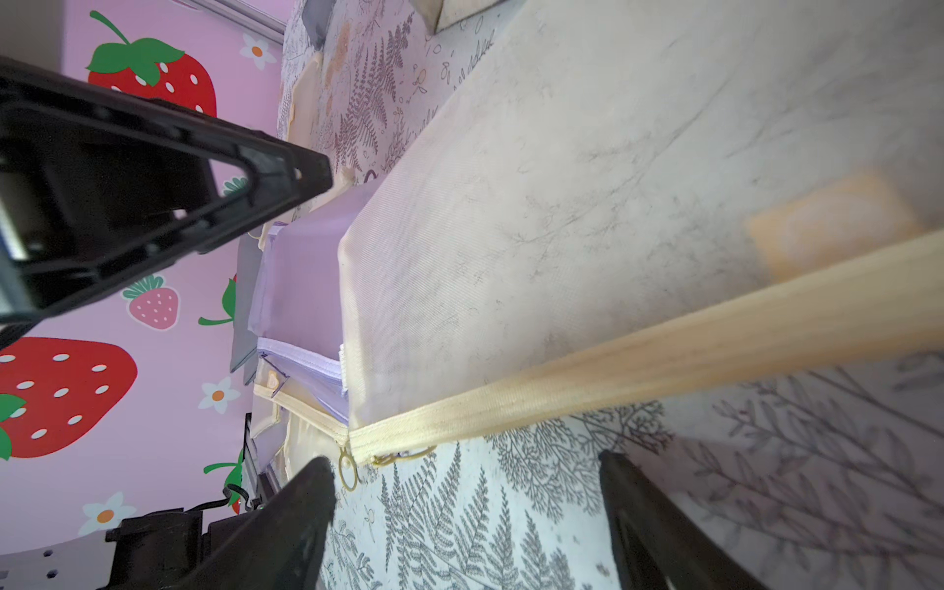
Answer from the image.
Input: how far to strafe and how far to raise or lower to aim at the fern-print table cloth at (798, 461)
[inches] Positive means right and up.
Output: 2.8, 1.0
